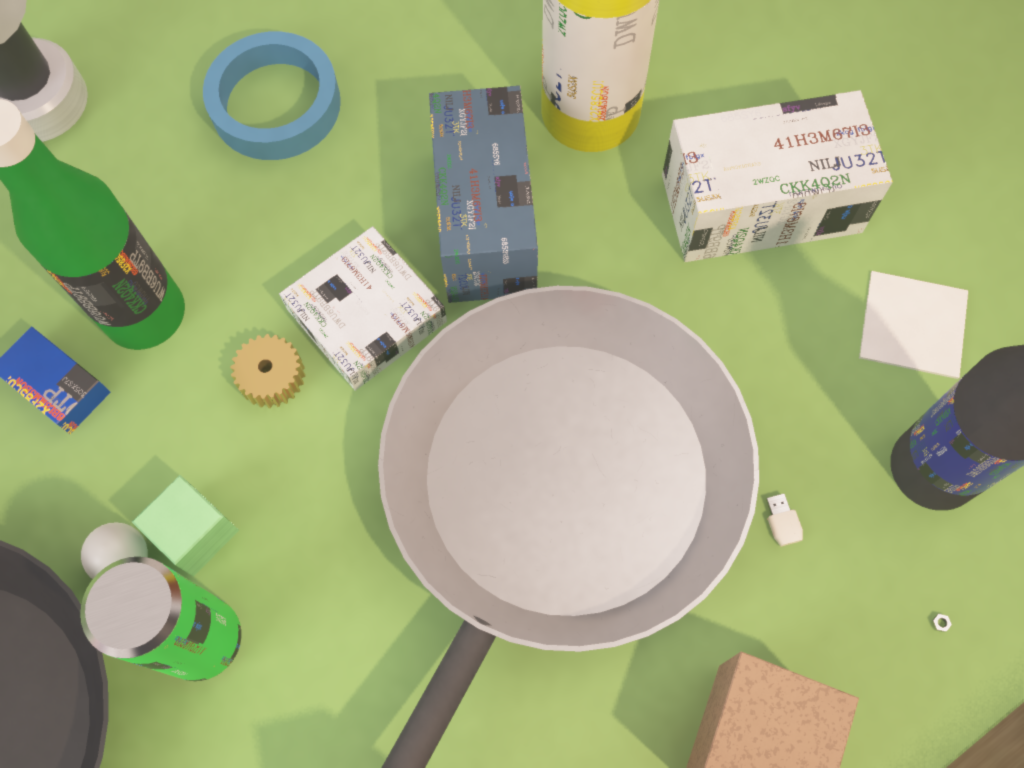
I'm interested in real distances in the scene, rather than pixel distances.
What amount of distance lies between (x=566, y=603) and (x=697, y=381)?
0.558 ft

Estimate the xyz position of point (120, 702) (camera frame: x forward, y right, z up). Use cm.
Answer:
(67.3, -24.5, -20.0)

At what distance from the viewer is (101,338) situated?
76.1 cm

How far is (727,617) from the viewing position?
0.685m

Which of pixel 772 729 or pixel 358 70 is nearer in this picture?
pixel 772 729

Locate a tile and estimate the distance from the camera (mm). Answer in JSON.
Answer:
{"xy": [914, 324], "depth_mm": 752}

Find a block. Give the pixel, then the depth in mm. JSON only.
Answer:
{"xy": [185, 526], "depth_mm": 670}

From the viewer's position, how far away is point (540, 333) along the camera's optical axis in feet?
2.429

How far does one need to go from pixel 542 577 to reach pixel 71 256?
0.348m

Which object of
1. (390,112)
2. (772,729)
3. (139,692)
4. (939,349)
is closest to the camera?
(772,729)

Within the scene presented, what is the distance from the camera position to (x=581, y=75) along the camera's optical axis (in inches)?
28.55

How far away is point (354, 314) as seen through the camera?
734mm

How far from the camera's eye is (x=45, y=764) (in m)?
0.656

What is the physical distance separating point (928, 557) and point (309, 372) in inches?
17.02

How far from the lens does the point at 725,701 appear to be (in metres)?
0.594

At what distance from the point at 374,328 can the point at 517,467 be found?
0.444ft

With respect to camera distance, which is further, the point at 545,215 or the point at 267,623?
the point at 545,215

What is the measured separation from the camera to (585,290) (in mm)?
719

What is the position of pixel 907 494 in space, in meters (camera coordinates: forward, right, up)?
(0.708, 0.261, -0.073)
